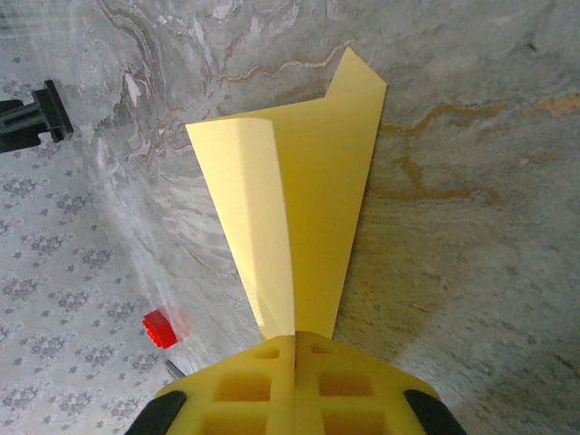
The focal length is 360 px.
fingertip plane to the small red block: 27.8 centimeters.
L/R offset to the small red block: 16.5 centimeters left.
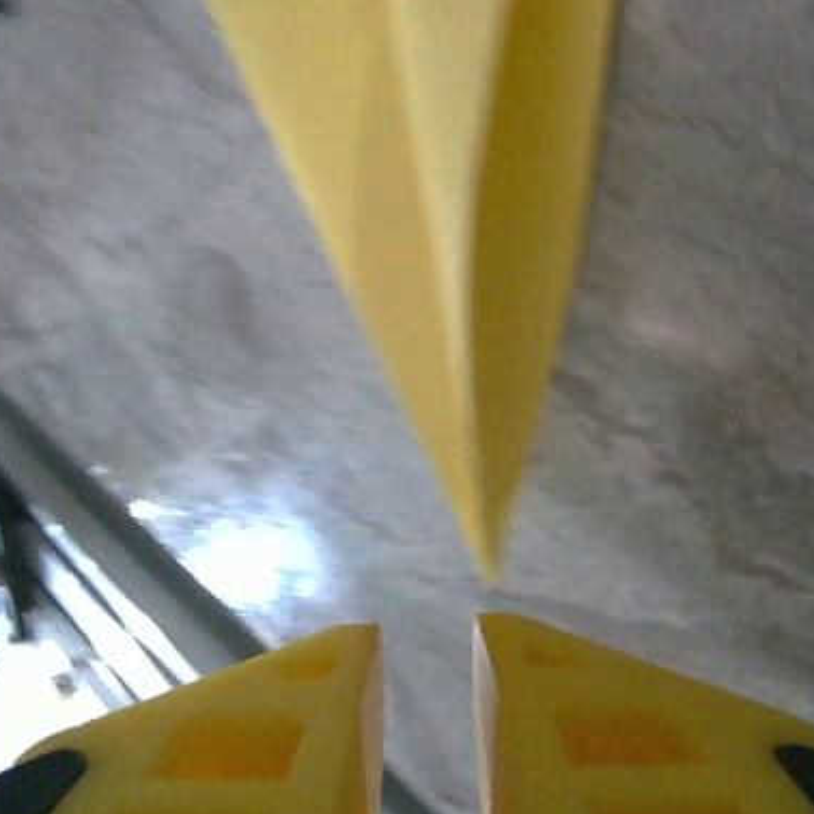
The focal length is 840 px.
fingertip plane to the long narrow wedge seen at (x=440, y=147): 3.7 centimeters.
